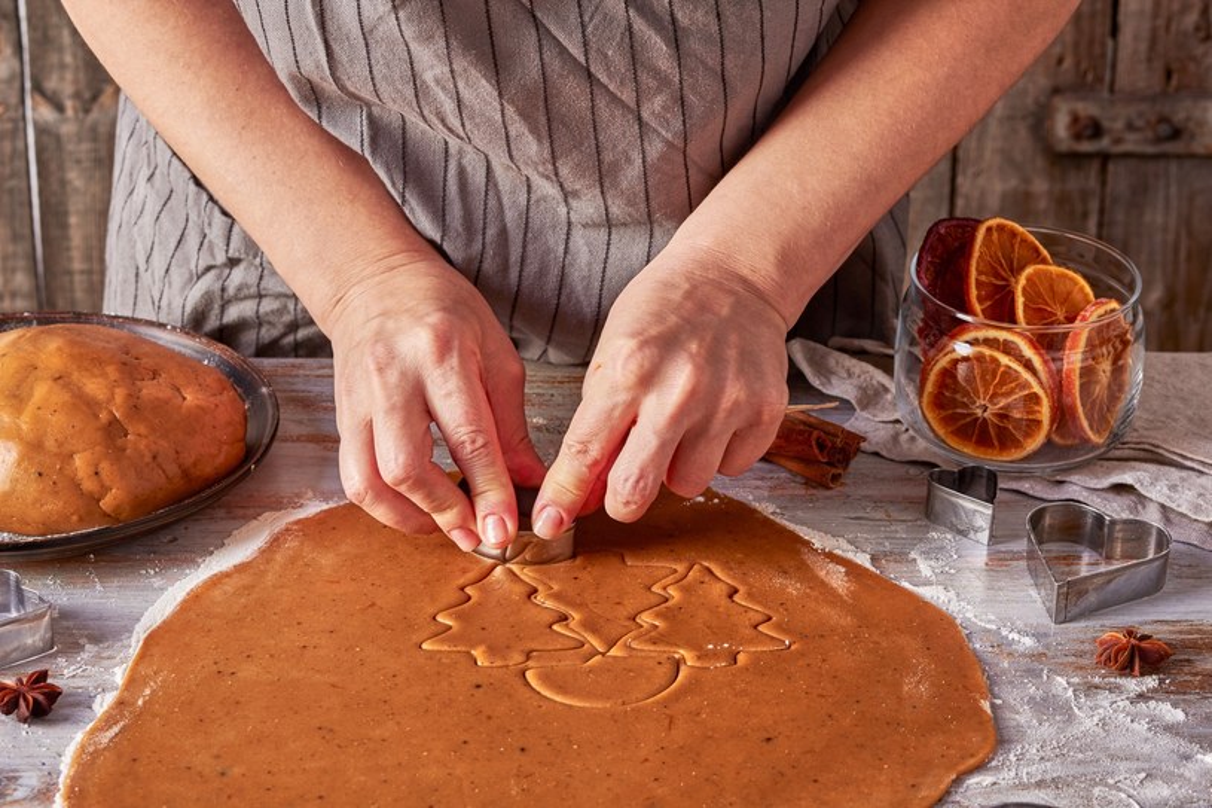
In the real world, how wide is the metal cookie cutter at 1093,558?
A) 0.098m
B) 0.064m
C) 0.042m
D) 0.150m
B) 0.064m
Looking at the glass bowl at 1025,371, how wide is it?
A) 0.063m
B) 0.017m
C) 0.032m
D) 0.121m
D) 0.121m
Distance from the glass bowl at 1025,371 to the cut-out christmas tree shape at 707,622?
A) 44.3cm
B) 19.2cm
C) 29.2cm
B) 19.2cm
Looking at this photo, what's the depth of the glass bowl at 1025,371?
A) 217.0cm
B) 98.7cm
B) 98.7cm
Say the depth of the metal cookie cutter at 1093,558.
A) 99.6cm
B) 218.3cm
A) 99.6cm
